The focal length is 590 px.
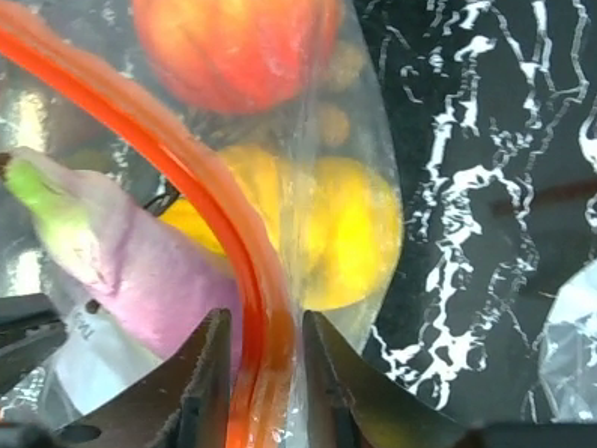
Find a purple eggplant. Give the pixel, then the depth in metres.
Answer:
(124, 263), 0.159 metres

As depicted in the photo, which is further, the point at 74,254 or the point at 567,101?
the point at 567,101

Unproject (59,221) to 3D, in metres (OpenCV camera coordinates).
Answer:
(-0.062, -0.001, 0.151)

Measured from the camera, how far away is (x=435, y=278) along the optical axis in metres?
0.384

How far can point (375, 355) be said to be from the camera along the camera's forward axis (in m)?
0.393

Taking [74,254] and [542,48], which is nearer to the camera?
[74,254]

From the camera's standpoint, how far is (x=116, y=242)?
0.157 m

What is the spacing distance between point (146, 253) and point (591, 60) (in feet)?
1.027

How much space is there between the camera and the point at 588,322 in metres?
0.375

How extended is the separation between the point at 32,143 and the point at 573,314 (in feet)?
1.137

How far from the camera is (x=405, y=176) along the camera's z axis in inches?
14.48

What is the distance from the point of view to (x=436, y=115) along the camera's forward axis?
361 mm

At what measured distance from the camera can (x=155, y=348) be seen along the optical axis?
17.8 centimetres

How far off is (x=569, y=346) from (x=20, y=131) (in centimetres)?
36.5

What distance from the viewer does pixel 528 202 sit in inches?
14.89

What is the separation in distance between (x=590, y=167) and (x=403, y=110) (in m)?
0.125

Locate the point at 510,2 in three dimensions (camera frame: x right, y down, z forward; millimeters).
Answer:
(122, -128, 350)

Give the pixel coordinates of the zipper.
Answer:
[146,130]

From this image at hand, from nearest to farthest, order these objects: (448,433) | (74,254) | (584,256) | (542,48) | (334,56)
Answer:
(448,433) < (74,254) < (334,56) < (542,48) < (584,256)
